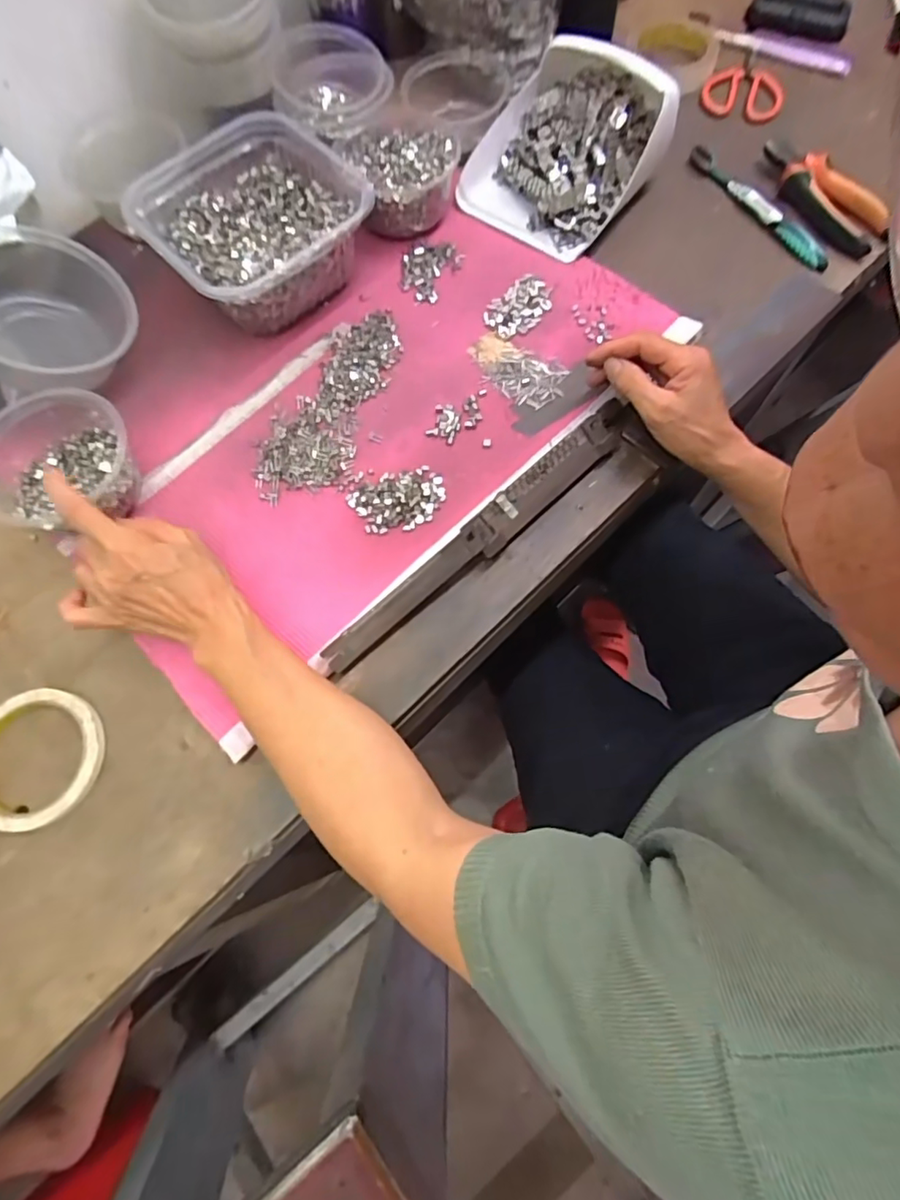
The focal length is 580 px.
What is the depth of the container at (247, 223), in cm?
52.0
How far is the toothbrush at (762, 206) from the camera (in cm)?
56.7
